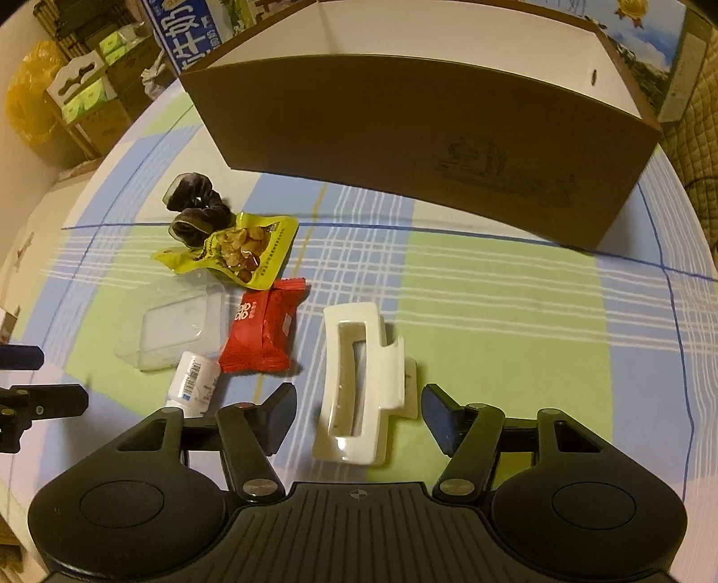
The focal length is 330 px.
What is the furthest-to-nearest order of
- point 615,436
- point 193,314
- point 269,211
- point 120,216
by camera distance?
point 120,216 > point 269,211 > point 193,314 > point 615,436

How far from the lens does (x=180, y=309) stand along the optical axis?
0.236 metres

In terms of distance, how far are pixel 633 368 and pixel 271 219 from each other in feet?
0.957

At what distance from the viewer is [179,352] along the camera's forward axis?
0.717ft

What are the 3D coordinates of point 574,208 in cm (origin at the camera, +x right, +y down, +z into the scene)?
(14.2, -6.7, 18.1)

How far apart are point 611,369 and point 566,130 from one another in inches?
5.84

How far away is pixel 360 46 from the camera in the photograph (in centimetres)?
34.1

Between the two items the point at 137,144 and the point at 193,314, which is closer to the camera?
the point at 193,314

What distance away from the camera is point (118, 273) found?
26.9cm

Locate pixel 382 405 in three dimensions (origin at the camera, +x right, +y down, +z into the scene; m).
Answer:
(0.011, 0.043, 0.150)

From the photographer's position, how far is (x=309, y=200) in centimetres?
26.4

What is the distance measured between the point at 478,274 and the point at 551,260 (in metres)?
0.059

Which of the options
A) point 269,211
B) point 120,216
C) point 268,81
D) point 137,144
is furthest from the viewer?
point 137,144

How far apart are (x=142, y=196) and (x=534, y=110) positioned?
0.390 meters

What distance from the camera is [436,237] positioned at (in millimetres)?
231

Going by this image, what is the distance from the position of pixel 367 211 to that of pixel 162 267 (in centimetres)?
18.4

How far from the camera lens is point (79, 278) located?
0.917ft

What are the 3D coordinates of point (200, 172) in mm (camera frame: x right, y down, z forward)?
(-170, -149, 311)

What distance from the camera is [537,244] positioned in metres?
0.217

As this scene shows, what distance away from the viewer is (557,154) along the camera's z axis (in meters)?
0.153

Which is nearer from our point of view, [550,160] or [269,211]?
[550,160]

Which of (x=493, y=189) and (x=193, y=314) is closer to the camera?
(x=493, y=189)

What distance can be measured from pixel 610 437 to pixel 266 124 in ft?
1.069
